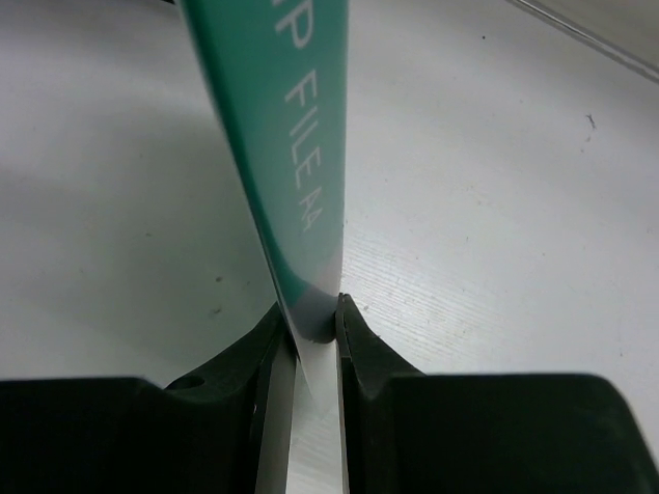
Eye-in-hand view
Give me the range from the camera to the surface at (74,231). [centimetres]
33.1

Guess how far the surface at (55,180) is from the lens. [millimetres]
341

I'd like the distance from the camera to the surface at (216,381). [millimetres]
73

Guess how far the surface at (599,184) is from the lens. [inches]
18.6

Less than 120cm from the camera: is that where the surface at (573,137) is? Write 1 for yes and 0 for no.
1

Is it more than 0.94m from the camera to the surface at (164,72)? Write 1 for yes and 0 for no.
0

